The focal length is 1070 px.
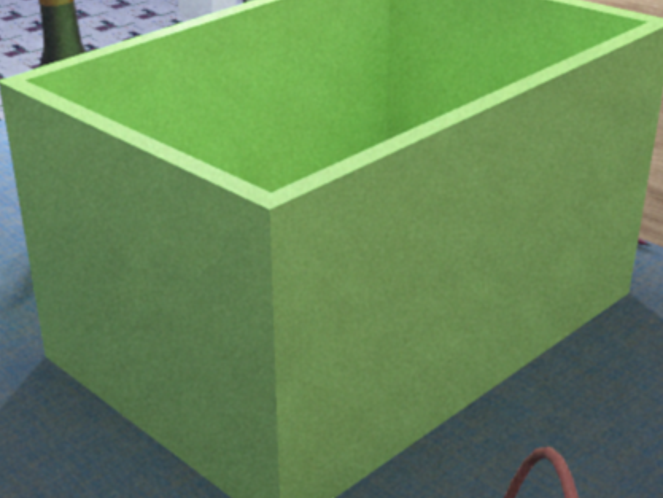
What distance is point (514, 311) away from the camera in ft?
2.442

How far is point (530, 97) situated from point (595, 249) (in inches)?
7.10

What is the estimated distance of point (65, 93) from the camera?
0.710 metres

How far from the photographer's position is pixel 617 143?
30.12 inches

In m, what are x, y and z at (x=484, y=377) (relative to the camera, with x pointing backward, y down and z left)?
(-0.748, 0.089, -0.105)

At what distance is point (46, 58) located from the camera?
86.3 cm

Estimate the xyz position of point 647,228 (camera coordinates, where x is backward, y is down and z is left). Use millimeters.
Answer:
(-1372, -25, -392)

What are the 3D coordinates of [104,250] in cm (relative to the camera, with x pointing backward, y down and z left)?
(-66.3, 0.1, 14.3)

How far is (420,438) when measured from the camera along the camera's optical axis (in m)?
0.714

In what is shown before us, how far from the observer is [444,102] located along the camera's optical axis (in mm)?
917

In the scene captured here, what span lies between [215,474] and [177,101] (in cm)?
28.1

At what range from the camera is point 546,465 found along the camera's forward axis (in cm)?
69.2

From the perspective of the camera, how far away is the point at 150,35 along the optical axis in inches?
29.72

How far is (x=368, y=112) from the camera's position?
95.0 centimetres
